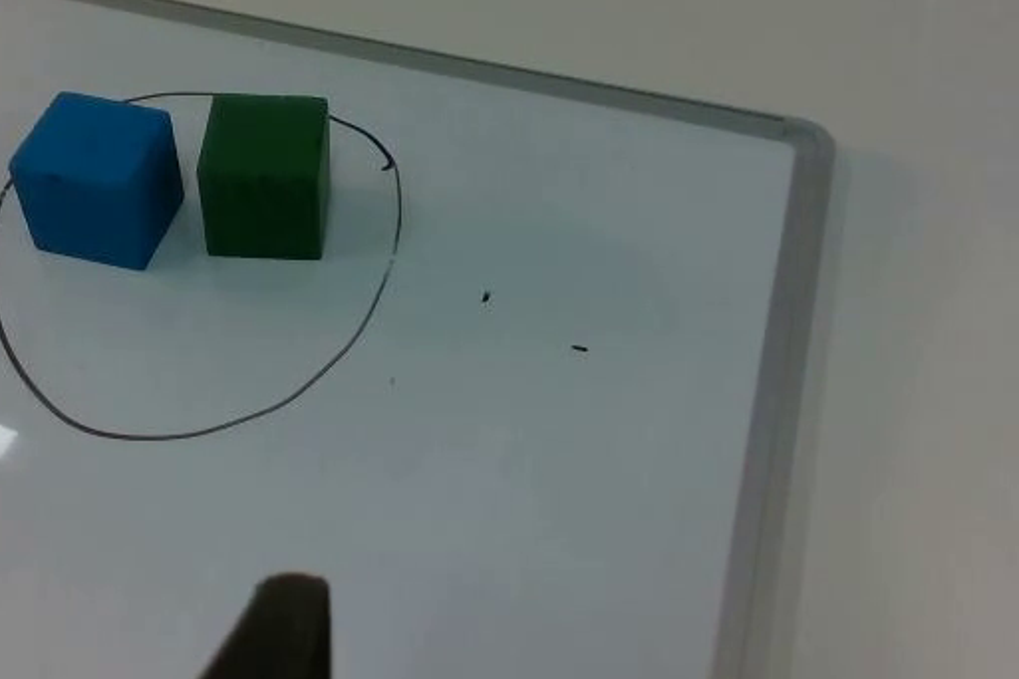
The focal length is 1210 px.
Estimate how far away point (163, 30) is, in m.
0.627
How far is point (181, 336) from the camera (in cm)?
48.8
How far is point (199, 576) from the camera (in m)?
0.415
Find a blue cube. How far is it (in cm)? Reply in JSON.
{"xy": [94, 169], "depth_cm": 47.7}
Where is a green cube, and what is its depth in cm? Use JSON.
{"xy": [267, 143], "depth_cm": 48.3}
